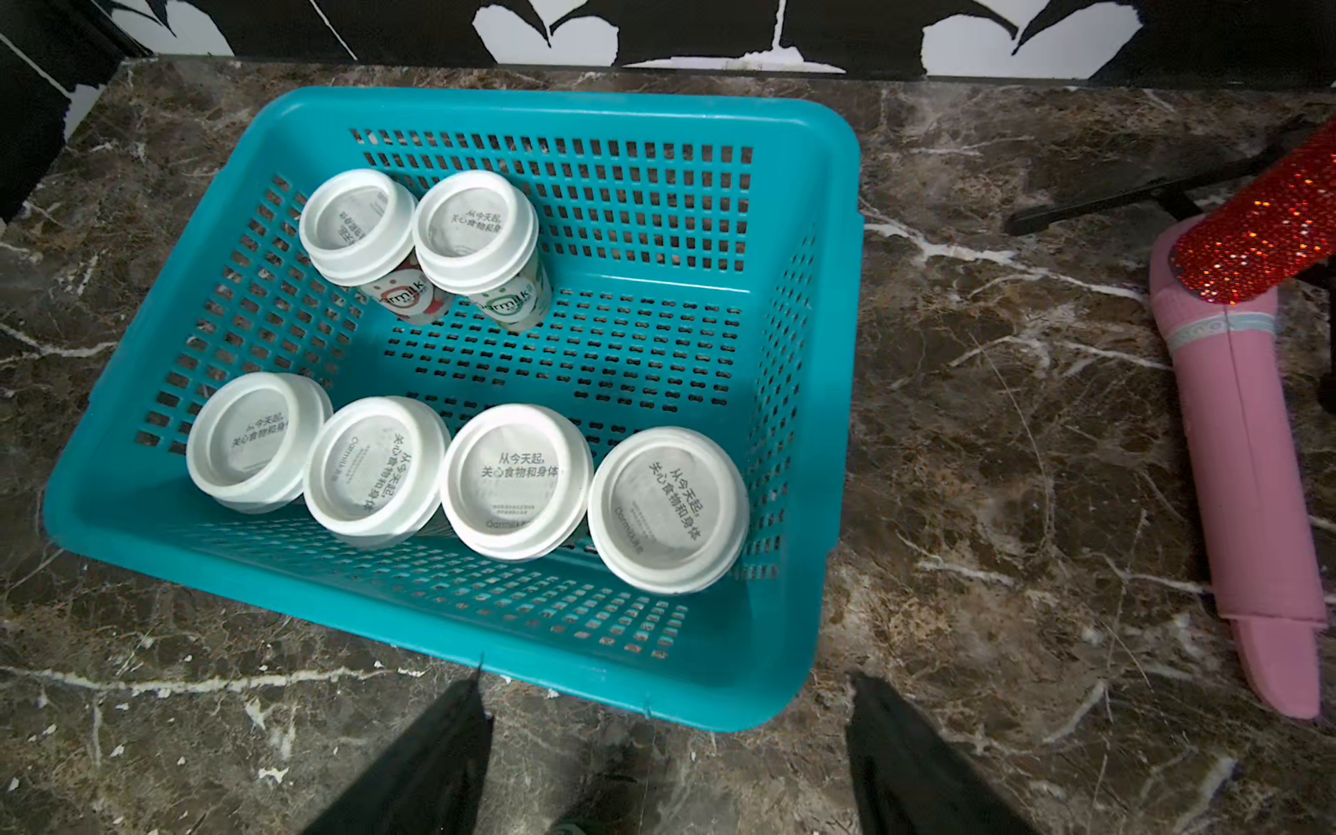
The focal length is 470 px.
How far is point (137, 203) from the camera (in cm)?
43.4
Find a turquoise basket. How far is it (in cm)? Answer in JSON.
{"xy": [563, 108], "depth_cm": 25.4}
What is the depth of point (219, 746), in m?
0.277
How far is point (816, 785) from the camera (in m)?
0.235
